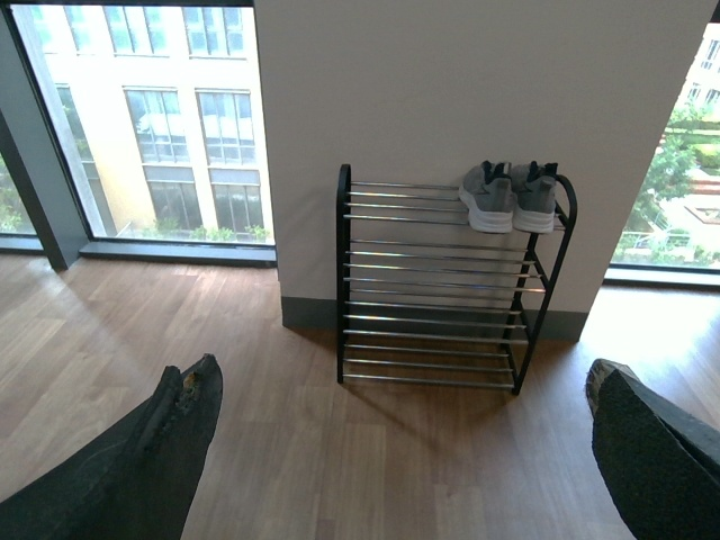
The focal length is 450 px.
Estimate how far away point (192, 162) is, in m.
1.59
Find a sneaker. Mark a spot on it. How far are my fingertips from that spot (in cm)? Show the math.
Where the fingertips would meet: at (398, 371), depth ~ 10.2 cm
Sneaker: at (486, 188), depth ~ 87.6 cm
Ahead = object depth - fingertip depth = 87.6 - 10.2 = 77.4 cm
Right of the fingertips ~ 23.9 cm
Down from the fingertips ~ -19.3 cm
Total distance = sqrt(ahead**2 + right**2 + down**2) = sqrt(77.4**2 + 23.9**2 + (-19.3)**2) = 83.3 cm
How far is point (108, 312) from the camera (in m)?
1.41
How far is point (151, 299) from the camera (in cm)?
146.5
